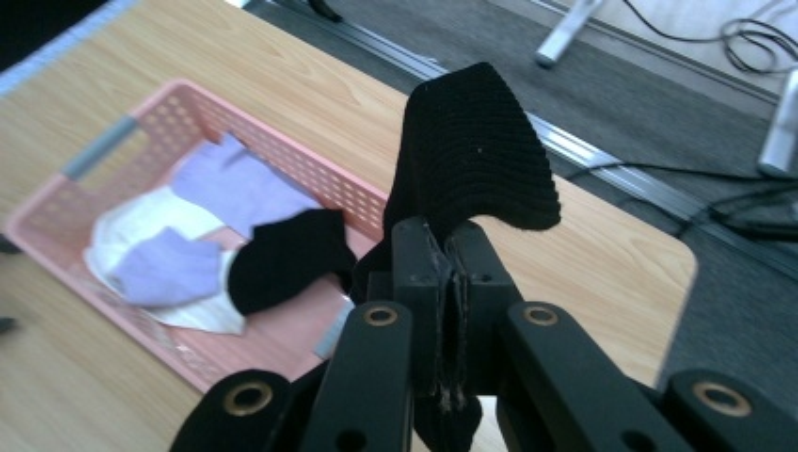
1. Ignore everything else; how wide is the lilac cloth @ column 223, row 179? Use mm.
77 mm
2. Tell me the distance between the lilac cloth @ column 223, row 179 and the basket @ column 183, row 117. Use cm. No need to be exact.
8 cm
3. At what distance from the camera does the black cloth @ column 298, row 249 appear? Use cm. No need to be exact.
40 cm
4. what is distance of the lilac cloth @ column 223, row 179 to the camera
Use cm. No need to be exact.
45 cm
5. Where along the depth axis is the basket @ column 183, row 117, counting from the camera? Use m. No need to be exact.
0.44 m
